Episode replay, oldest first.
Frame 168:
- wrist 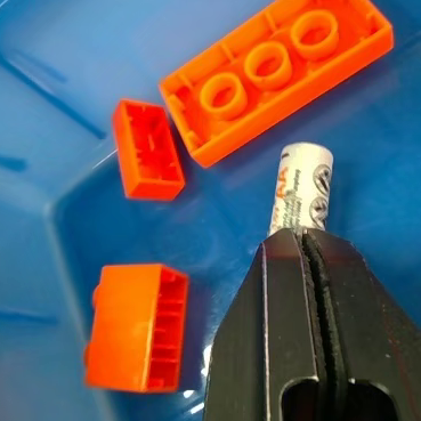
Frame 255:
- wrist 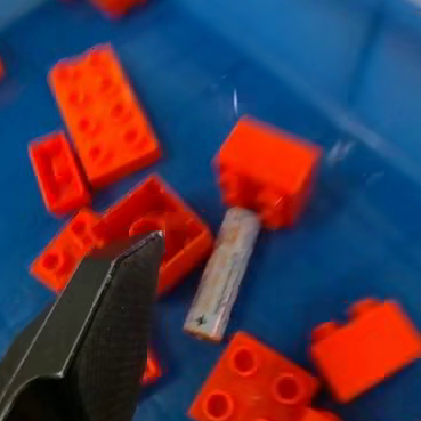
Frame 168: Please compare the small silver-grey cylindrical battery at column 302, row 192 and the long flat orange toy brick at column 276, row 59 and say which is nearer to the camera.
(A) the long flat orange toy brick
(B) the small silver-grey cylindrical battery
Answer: B
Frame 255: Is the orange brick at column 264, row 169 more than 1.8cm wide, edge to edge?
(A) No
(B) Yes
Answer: B
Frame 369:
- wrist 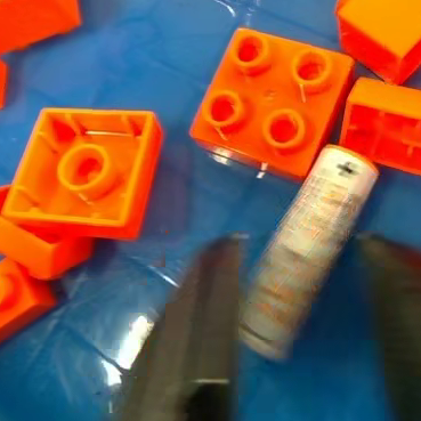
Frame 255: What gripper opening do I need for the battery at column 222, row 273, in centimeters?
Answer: 1.3cm
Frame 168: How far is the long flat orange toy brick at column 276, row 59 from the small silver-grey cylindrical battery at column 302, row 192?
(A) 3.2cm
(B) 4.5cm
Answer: B
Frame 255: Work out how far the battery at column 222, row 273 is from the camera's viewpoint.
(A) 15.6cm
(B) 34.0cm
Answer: A
